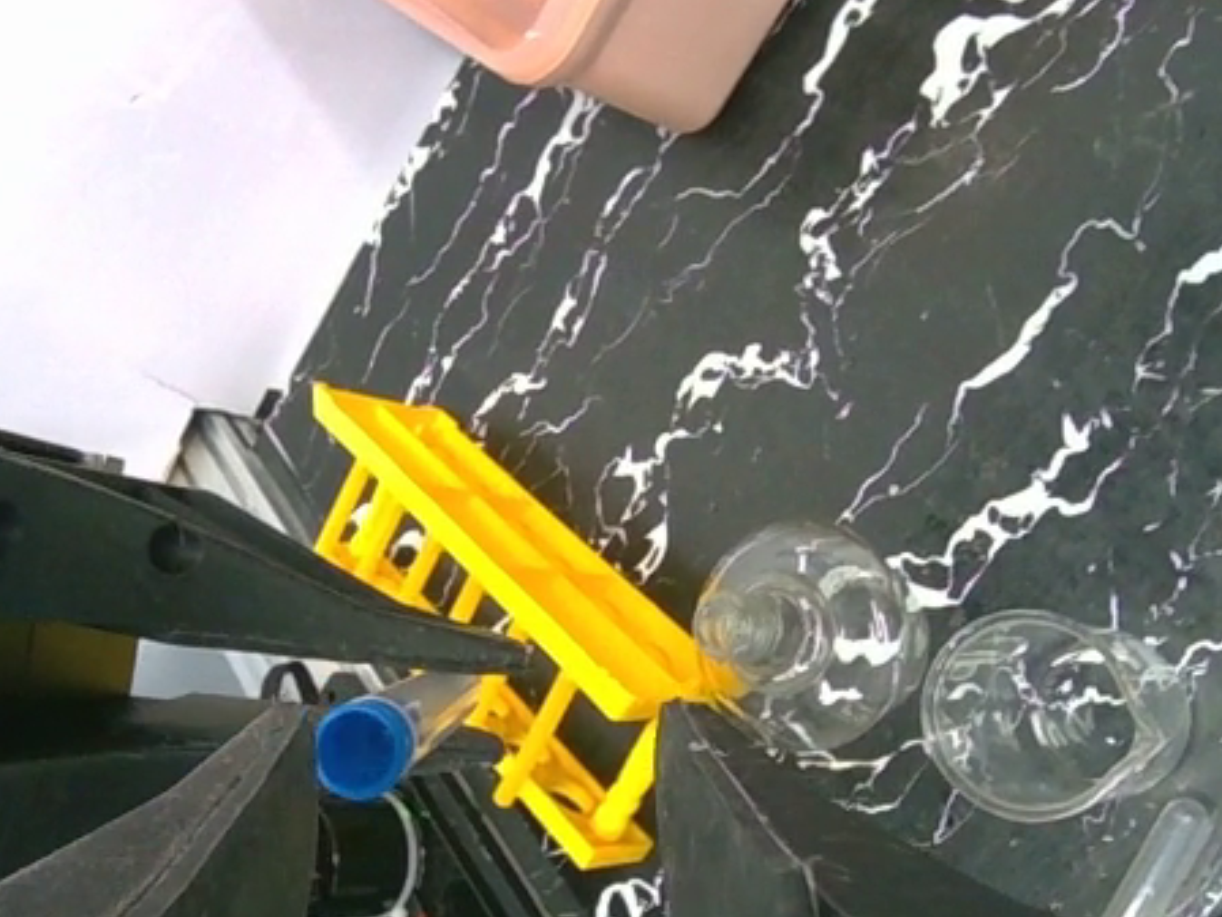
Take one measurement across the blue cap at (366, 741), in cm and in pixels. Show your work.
Physical size ~ 1.4 cm
Endpoints: (366, 697), (366, 801)
Size in the image = 801 - 697 = 104 px
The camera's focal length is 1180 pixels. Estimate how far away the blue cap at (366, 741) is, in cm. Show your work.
Distance from the camera = focal length * physical size / size in the image = 1180 * 1.4 / 104 = 15.9 cm
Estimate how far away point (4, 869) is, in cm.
16.3
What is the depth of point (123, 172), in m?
0.624
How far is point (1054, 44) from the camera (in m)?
0.402
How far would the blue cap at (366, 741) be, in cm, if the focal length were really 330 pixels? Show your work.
Distance from the camera = focal length * physical size / size in the image = 330 * 1.4 / 104 = 4.4 cm
